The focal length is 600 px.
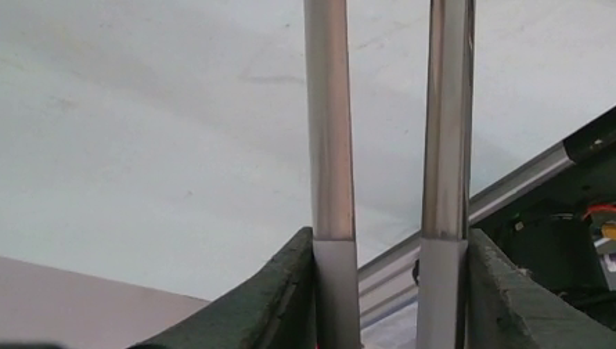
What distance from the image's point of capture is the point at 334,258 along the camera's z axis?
0.12 m

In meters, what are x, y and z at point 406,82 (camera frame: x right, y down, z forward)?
(0.050, -0.047, 0.298)

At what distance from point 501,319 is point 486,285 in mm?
16

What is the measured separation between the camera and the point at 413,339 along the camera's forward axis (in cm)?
59.7

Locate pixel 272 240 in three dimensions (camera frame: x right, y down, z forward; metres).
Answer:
(-0.023, 0.046, 0.427)

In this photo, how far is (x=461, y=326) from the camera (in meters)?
0.12

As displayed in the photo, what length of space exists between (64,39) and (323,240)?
0.651 ft

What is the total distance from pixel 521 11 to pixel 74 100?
21.6 centimetres

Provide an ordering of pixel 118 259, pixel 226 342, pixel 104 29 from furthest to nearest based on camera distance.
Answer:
pixel 118 259
pixel 104 29
pixel 226 342

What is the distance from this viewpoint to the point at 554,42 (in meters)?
0.28

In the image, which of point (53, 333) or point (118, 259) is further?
point (53, 333)

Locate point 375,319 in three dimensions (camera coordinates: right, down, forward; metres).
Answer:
(0.063, 0.132, 0.543)

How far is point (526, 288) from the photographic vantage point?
9.6 cm

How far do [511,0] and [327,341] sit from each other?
0.638ft

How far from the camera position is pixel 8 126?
0.32 meters

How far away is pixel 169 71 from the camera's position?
29.0 centimetres

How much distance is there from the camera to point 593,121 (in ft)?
1.09

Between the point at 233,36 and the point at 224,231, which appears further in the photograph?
the point at 224,231

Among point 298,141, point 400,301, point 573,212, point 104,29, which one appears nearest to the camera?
point 104,29

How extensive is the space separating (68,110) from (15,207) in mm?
101

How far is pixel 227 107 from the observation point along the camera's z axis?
311 millimetres

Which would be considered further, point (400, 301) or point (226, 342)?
point (400, 301)

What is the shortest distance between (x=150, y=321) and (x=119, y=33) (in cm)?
32.3
